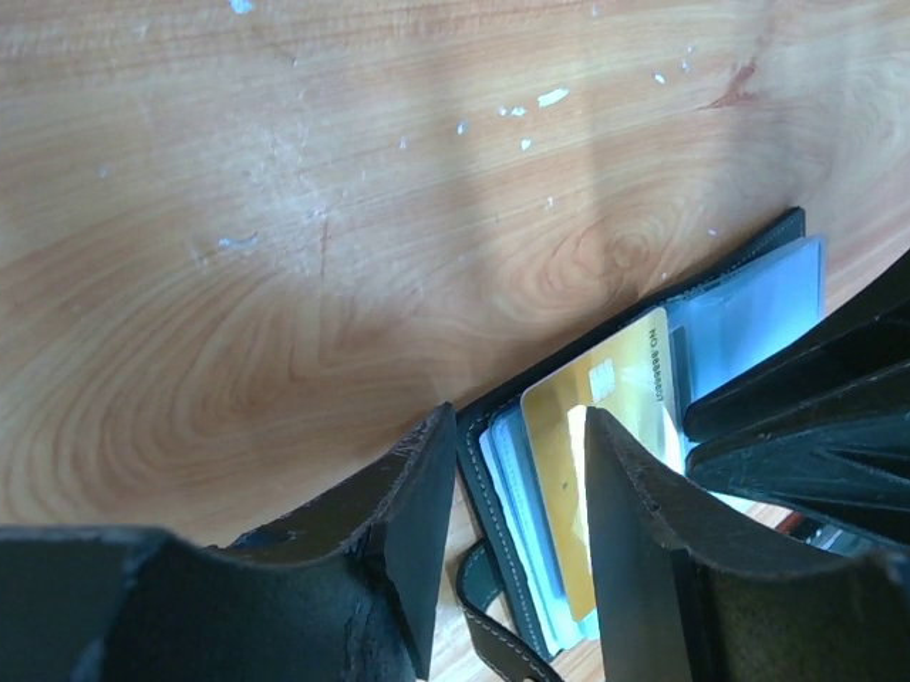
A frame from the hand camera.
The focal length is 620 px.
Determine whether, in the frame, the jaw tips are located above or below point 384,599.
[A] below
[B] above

B

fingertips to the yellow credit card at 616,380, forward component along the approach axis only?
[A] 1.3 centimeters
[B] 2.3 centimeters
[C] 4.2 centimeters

B

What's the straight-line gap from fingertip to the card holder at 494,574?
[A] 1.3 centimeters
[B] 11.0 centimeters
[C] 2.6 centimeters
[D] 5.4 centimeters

D

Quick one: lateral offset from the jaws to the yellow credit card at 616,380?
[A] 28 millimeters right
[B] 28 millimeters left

A

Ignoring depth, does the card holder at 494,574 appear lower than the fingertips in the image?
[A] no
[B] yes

B

